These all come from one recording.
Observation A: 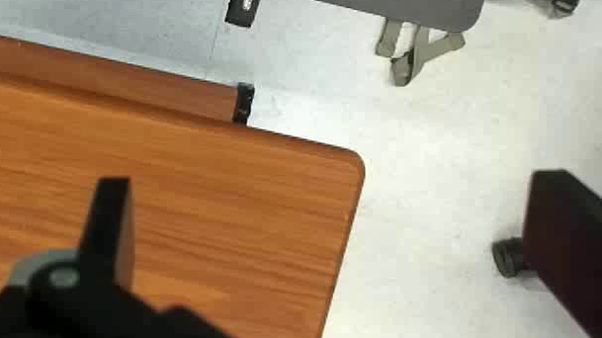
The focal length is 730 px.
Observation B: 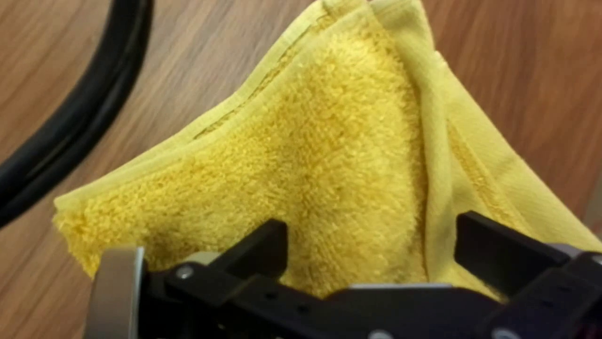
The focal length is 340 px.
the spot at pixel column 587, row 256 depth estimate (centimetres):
10.9
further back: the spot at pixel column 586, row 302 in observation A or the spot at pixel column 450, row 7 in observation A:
spot at pixel column 450, row 7 in observation A
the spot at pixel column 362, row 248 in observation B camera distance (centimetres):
15.1
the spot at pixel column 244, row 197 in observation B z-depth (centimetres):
15.4
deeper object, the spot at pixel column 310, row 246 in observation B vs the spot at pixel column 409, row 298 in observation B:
spot at pixel column 310, row 246 in observation B
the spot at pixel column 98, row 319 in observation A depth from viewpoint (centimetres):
10.1
